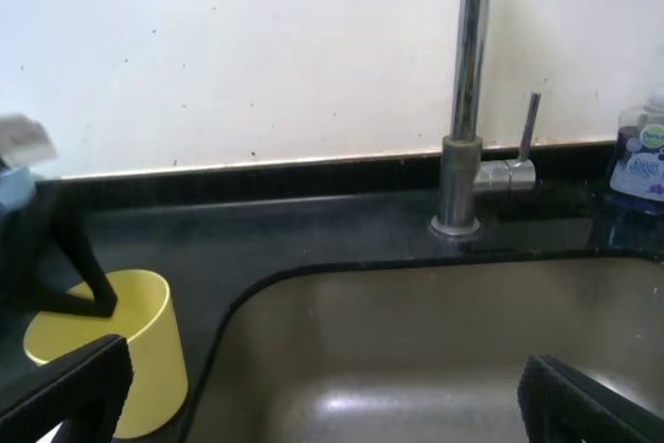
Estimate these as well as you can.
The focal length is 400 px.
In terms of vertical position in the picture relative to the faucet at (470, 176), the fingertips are further down.
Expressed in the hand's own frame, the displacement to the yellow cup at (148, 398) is 4.1 inches left, 4.8 inches down and 3.4 inches forward.
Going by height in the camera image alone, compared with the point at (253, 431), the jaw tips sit higher.
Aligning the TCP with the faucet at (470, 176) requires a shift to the right.
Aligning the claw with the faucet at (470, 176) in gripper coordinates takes 5.2 inches right and 2.6 inches down.
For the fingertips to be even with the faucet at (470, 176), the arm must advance 11.6 inches.
